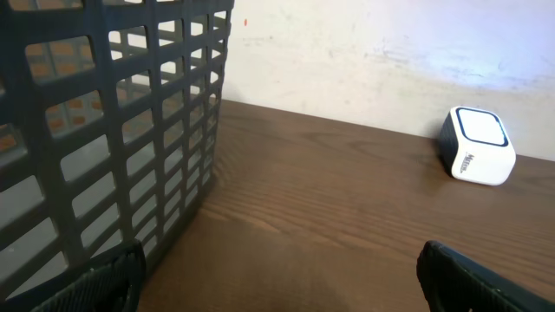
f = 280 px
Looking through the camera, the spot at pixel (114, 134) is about 14.0 cm away.
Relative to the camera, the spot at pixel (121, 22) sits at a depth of 12.5 cm.
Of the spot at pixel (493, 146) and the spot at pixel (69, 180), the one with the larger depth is the spot at pixel (493, 146).
